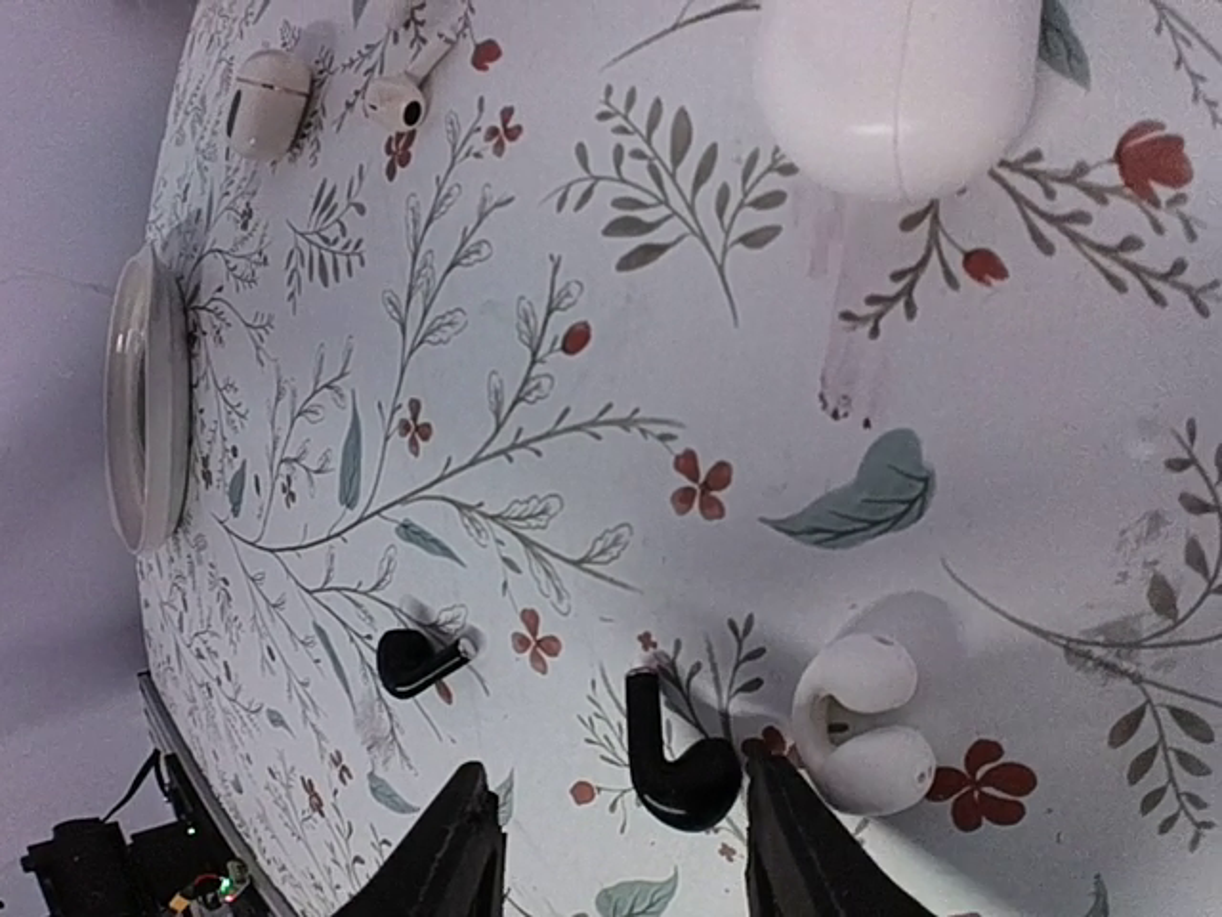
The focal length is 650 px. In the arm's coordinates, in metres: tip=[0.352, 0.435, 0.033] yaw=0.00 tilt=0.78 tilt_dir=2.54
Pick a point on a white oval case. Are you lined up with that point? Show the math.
White oval case: at (898, 86)
Where the gripper would land if lowered vertically: (671, 755)
Gap right in the image ≈ 0.044 m
Gap up in the image ≈ 0.097 m
Image right, in the arm's axes = (cos(yaw), sin(yaw)) = (cos(0.00), sin(0.00)) = (1.000, 0.000)
Image up, in the arm's axes = (-sin(yaw), cos(yaw)) = (0.000, 1.000)
Move = gap right * image right + gap up * image up = 0.044 * (1.000, 0.000) + 0.097 * (0.000, 1.000) = (0.044, 0.097) m
Goal = tip + move = (0.352, 0.435) + (0.044, 0.097) = (0.396, 0.532) m
Length of the move = sqrt(0.044^2 + 0.097^2) = 0.107 m
Lined up (within 0.02 m)? 0.107 >= 0.02, so no
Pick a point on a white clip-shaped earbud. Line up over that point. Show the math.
White clip-shaped earbud: at (877, 770)
Where the gripper would land if lowered vertically: (671, 755)
Gap right in the image ≈ 0.036 m
Gap up in the image ≈ 0.007 m (measured parallel to the ground, though from here the point appears below the landing spot)
Image right, in the arm's axes = (cos(yaw), sin(yaw)) = (cos(0.00), sin(0.00)) = (1.000, 0.000)
Image up, in the arm's axes = (-sin(yaw), cos(yaw)) = (0.000, 1.000)
Move = gap right * image right + gap up * image up = 0.036 * (1.000, 0.000) + 0.007 * (0.000, 1.000) = (0.036, 0.007) m
Goal = tip + move = (0.352, 0.435) + (0.036, 0.007) = (0.388, 0.442) m
Length of the move = sqrt(0.036^2 + 0.007^2) = 0.037 m
Lined up already (within 0.02 m)? 0.037 >= 0.02, so no
